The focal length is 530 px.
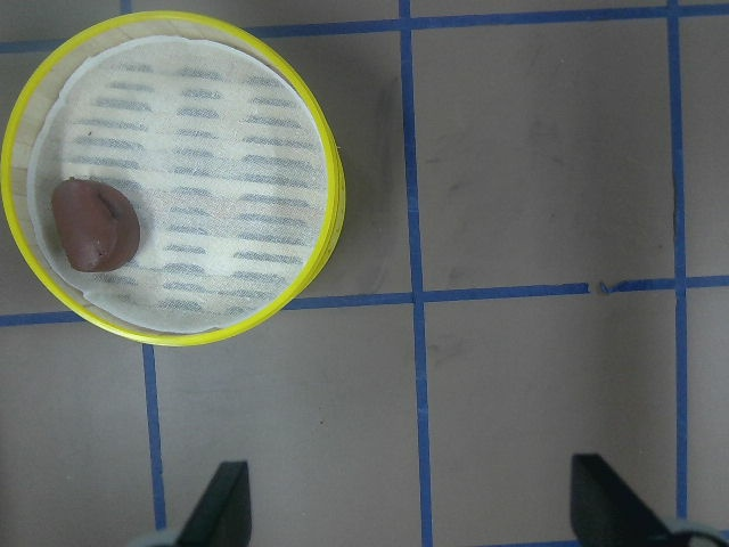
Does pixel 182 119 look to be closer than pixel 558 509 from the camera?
Yes

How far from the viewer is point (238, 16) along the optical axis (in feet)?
1.50

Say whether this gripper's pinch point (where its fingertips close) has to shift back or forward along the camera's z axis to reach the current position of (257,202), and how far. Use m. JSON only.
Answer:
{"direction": "forward", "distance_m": 0.224}

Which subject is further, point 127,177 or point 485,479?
point 485,479

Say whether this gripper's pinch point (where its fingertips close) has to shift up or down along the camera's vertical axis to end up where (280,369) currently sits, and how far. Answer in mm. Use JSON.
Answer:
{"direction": "down", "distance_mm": 30}

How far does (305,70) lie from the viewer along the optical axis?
45.9 centimetres

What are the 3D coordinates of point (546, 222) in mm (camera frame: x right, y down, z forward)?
(156, -42, 469)

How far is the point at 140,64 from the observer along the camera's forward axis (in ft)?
1.21

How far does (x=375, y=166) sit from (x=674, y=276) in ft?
0.94

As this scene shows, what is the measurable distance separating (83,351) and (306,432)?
8.42 inches

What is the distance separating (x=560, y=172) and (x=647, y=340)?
171mm

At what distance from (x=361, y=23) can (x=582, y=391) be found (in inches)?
15.06

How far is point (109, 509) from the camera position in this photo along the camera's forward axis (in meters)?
0.48

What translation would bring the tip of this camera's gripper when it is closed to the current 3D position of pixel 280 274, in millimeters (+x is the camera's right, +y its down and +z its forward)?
(-77, -57, 227)

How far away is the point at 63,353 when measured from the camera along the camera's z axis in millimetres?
473

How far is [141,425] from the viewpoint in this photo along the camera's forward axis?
477 millimetres

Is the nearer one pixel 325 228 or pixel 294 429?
pixel 325 228

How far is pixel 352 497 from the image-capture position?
19.01 inches

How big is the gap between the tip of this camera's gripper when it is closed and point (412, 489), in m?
0.35

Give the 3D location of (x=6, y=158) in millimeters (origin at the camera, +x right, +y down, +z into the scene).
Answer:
(-249, -76, 356)

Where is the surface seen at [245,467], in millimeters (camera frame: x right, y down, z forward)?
(-34, 54, 143)

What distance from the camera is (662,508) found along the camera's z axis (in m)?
0.49

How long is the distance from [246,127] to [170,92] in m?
0.06

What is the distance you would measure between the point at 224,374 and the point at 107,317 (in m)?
0.14

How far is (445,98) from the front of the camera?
46.2cm
